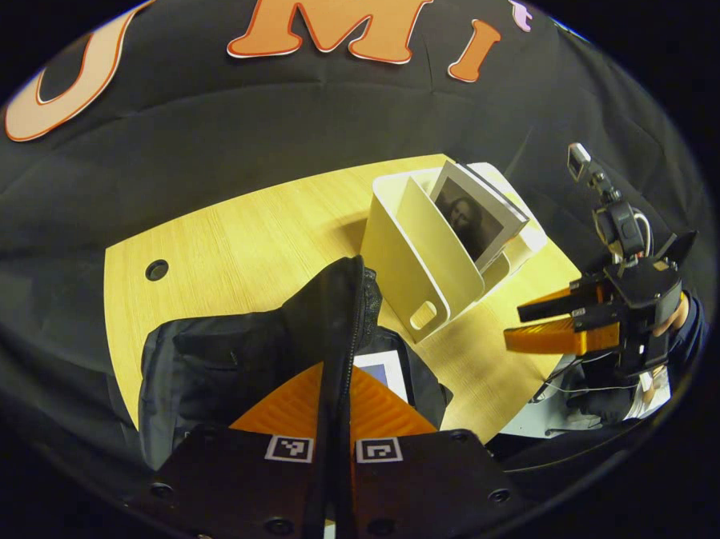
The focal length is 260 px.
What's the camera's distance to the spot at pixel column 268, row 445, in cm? It's about 5.9 centimeters away.
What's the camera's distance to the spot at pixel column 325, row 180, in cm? It's about 64.6 centimeters away.
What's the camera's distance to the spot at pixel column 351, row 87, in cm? It's about 40.3 centimeters away.
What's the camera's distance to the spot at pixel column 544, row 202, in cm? It's about 117.3 centimeters away.
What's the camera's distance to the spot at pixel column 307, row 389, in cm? It's about 10.6 centimeters away.
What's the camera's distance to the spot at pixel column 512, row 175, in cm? It's about 127.3 centimeters away.
